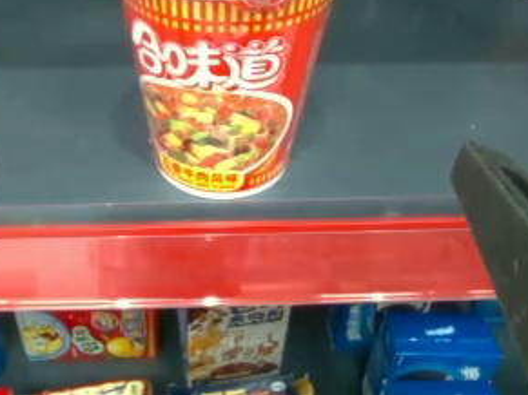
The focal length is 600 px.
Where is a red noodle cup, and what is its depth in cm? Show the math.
Pixel: (227, 49)
Opposite edges: (128, 15), (311, 75)
Size in the image = sqrt((311 - 128)^2 + (75 - 15)^2) = 193 px
Physical size ≈ 7.1 cm
Depth = focal length * physical size / size in the image = 600 * 7.1 / 193 = 22.1 cm
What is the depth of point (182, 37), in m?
0.201
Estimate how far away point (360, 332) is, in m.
0.606
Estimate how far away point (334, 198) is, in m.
0.251
